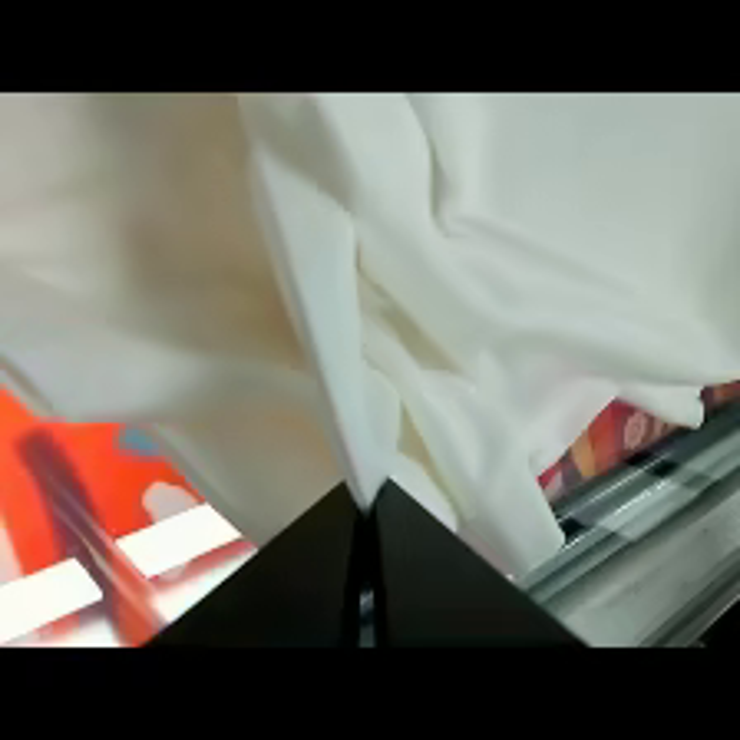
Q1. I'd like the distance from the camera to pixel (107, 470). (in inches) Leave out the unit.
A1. 9.6

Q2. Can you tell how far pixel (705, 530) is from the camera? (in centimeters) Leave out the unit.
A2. 56.9

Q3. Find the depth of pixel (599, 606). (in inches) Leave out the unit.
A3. 19.7

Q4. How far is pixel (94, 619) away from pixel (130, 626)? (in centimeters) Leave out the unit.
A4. 1.4

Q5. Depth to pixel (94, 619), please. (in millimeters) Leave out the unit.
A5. 257

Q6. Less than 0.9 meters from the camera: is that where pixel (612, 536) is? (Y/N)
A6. Y.

